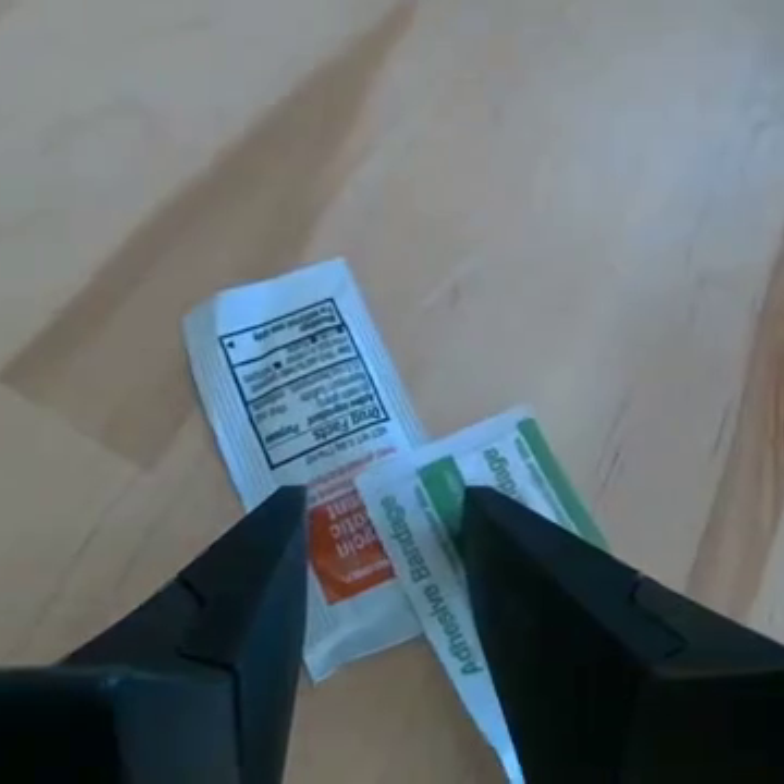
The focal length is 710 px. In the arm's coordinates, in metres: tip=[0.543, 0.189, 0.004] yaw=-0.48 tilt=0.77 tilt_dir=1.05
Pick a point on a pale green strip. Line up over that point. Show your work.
Pale green strip: at (441, 493)
Going straight down, the gripper lands at: (392, 517)
Gap right in the picture ≈ 0.008 m
Gap up in the picture ≈ 0.004 m
Picture right, in the arm's axes = (cos(yaw), sin(yaw)) = (cos(-0.48), sin(-0.48)) = (0.887, -0.462)
Picture up, in the arm's axes = (-sin(yaw), cos(yaw)) = (0.462, 0.887)
Move = gap right * picture right + gap up * picture up = 0.008 * (0.887, -0.462) + 0.004 * (0.462, 0.887) = (0.009, 0.000) m
New position = tip + move = (0.543, 0.189) + (0.009, 0.000) = (0.552, 0.189) m
Length of the move = sqrt(0.009^2 + 0.000^2) = 0.009 m
Lined up already (within 0.02 m)? 0.009 < 0.02, so yes
